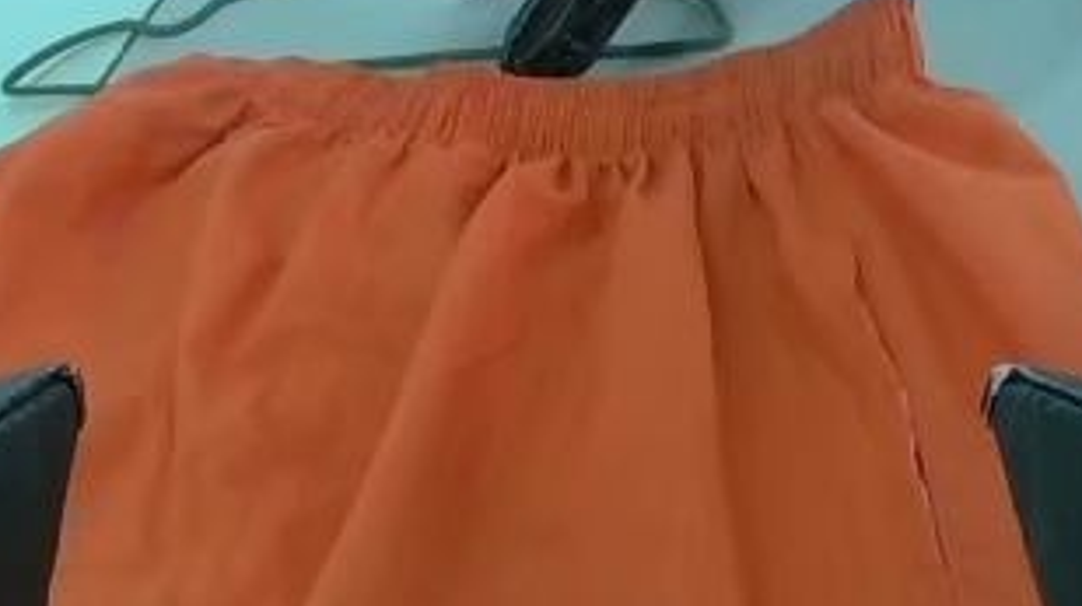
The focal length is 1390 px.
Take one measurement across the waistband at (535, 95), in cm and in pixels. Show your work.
Actual span: about 19.5 cm
Endpoints: (298, 119), (922, 56)
Span in the image = sqrt((922 - 298)^2 + (119 - 56)^2) = 627 px
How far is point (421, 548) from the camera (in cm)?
30.5
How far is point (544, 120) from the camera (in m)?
0.421
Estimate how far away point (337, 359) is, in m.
0.376
